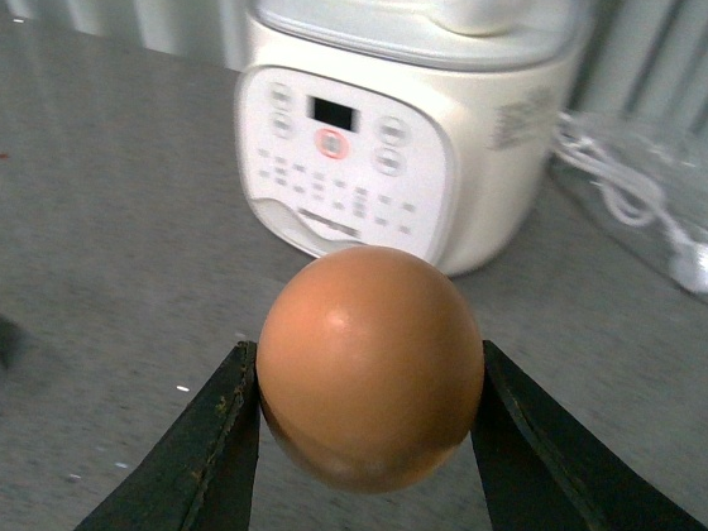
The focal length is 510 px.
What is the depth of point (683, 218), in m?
0.402
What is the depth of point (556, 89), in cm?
24.7
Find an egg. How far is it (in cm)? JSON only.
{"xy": [371, 364], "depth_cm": 7.7}
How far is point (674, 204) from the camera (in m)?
0.410
